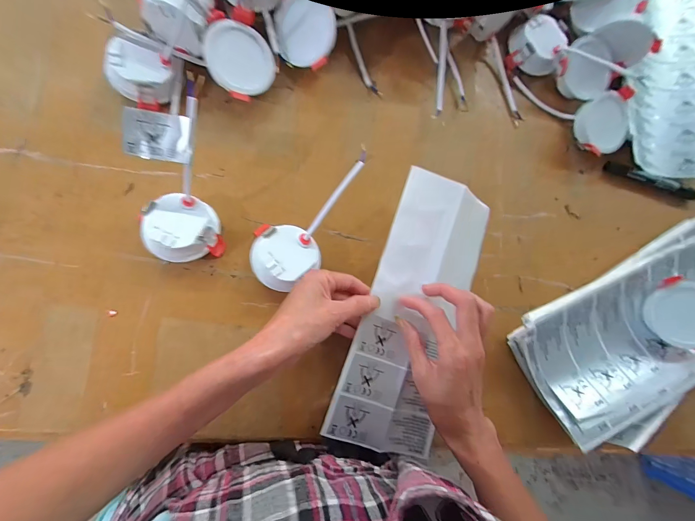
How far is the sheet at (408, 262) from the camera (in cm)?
35.5
